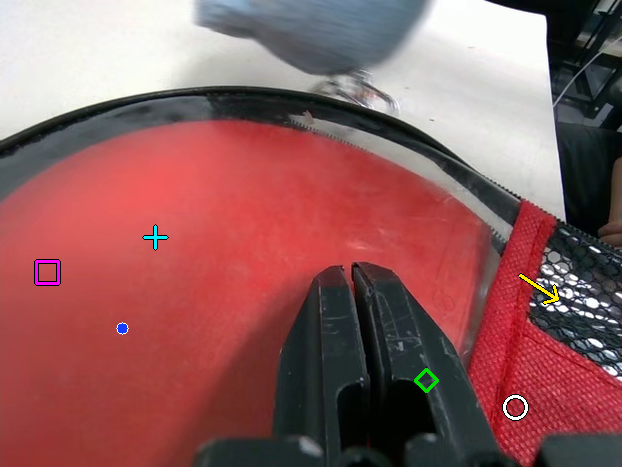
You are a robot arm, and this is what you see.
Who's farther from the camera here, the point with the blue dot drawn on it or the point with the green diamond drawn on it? The point with the blue dot drawn on it.
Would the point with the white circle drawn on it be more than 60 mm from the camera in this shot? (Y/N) Y.
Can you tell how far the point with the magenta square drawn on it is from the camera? 104 mm.
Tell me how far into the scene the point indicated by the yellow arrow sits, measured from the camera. 106 mm.
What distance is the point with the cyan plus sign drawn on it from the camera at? 115 mm.
